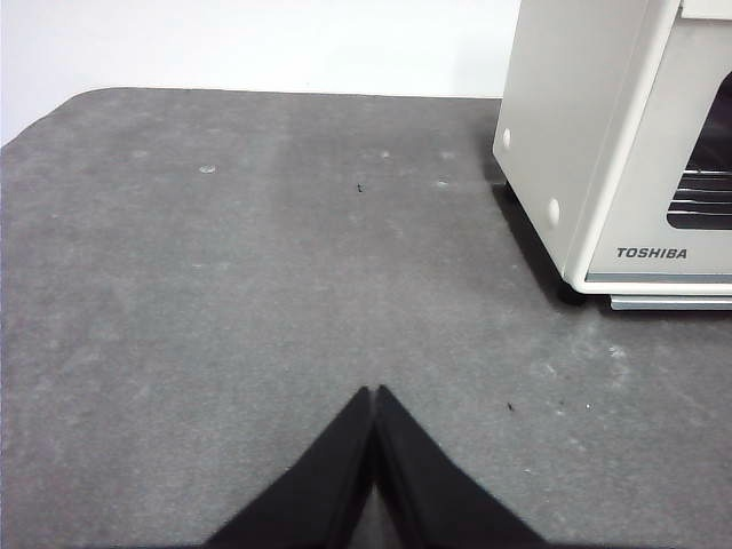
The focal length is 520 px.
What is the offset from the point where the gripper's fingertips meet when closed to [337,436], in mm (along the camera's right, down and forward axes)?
(-8, 0, -27)

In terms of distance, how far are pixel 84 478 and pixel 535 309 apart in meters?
0.27

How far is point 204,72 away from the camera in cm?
68.0

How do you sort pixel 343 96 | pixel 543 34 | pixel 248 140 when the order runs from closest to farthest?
pixel 543 34
pixel 248 140
pixel 343 96

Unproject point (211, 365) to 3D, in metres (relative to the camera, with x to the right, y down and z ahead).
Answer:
(-0.090, 0.050, 0.285)

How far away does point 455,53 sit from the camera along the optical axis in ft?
2.25

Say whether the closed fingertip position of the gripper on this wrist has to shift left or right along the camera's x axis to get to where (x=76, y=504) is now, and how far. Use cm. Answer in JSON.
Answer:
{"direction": "left", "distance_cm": 12.6}

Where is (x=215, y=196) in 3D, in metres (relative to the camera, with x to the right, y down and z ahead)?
(-0.137, -0.068, 0.447)

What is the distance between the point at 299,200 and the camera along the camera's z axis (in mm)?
448

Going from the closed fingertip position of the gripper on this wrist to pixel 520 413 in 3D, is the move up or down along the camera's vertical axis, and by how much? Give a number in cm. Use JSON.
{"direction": "down", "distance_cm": 4.1}

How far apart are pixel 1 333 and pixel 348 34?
1.742ft

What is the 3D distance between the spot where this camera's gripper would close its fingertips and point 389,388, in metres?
0.16

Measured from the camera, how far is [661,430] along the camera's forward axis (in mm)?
262

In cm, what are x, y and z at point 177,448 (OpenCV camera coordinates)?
(-9.1, 8.1, 24.2)

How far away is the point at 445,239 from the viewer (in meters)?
0.40

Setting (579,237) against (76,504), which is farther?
(579,237)

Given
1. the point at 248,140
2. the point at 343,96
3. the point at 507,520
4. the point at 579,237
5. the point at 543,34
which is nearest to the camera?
the point at 507,520

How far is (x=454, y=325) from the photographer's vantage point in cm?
32.1

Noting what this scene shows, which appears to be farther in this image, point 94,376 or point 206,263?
point 206,263

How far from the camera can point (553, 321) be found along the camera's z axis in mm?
327

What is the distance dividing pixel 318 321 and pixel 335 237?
0.10 metres

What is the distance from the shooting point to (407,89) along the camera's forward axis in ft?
2.33

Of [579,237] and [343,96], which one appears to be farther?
[343,96]

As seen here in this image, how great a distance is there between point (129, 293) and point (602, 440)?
0.29 meters

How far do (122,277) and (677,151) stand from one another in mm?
335

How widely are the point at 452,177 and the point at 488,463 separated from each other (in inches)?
12.44

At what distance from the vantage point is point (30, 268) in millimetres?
352
